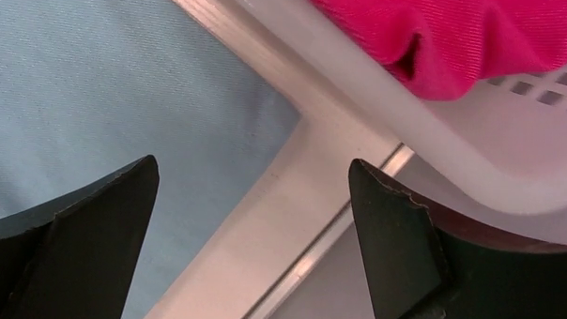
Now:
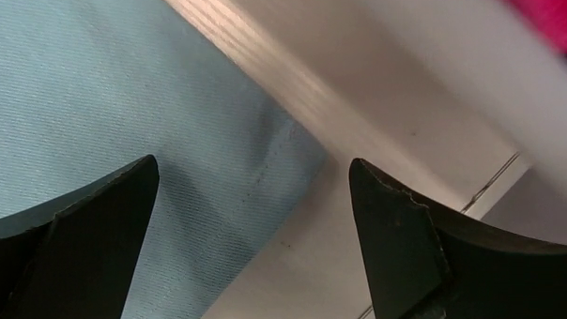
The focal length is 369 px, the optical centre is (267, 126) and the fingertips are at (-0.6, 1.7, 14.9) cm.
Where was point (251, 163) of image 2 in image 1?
[246, 123]
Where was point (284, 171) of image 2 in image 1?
[271, 128]
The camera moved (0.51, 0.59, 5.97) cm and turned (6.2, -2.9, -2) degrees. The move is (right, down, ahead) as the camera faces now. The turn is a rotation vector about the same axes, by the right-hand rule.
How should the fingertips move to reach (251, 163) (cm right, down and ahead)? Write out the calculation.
Same point in image 1: (246, 123)
Lens distortion: small
With the camera's turn undone = (246, 123) rotated by (-6.2, 2.9, 2) degrees = (264, 163)
Parallax in x = 264 − 251 = 13 px
Pixels from centre = 264 − 267 = -3 px
Depth = (focal length × move right − pixels from centre × move ahead) / parallax = (369 × 0.51 − (-3) × 5.97) / 13 = (188.19 − (-17.91)) / 13 = 206.1 / 13 = 15.9 cm
Right of the camera = (x − centre x) × depth / focal length = (251 − 267) × 15.9 / 369 = -0.7 cm
Down from the camera = (y − centre y) × depth / focal length = (163 − 126) × 15.9 / 369 = 1.6 cm
From the fingertips = (right, down, depth) − fingertips = (-0.7, 1.6, 15.9) − (-0.6, 1.7, 14.9) = (-0.1, -0.1, 1.0) cm
Between the fingers? maybe
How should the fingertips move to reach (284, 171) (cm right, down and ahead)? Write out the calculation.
Same point in image 1: (271, 128)
Lens distortion: small
With the camera's turn undone = (271, 128) rotated by (-6.2, 2.9, 2) degrees = (289, 169)
Parallax in x = 289 − 284 = 5 px, too small to triangulate
Depth by eye ≈ 15.8 cm
Right of the camera = (x − centre x) × depth / focal length = (284 − 267) × 15.8 / 369 = 0.7 cm
Down from the camera = (y − centre y) × depth / focal length = (171 − 126) × 15.8 / 369 = 1.9 cm
From the fingertips = (right, down, depth) − fingertips = (0.7, 1.9, 15.8) − (-0.6, 1.7, 14.9) = (1.3, 0.2, 0.9) cm
Between the fingers? yes
